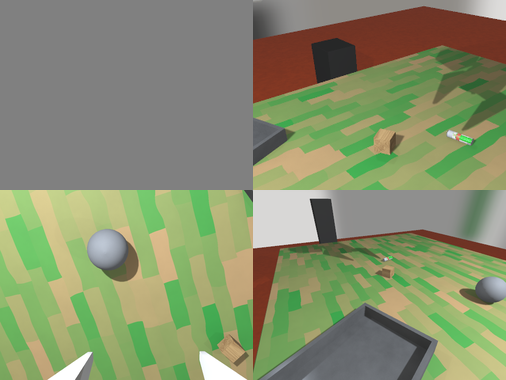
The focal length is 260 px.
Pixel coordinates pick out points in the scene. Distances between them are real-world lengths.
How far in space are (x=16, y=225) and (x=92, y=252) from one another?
154 mm

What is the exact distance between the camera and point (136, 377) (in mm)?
527

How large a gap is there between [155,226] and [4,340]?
1.169 feet

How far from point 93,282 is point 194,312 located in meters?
0.195

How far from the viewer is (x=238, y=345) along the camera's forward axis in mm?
465

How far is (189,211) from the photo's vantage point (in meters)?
0.439

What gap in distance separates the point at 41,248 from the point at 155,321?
0.244m

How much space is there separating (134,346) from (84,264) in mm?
184

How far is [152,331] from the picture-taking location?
49.9cm

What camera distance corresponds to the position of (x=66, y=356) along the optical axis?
0.522 m

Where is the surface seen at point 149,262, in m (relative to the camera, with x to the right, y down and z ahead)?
(0.041, -0.041, 0.465)

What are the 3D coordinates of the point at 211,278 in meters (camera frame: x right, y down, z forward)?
(0.153, -0.011, 0.466)

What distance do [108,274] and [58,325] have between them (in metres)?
0.137

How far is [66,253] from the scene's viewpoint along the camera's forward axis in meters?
0.470

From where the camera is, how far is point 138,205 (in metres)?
0.442

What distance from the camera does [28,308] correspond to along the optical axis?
50.1cm

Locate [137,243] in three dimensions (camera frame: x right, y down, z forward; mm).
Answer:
(19, -72, 458)

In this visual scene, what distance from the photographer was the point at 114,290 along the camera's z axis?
0.482 metres
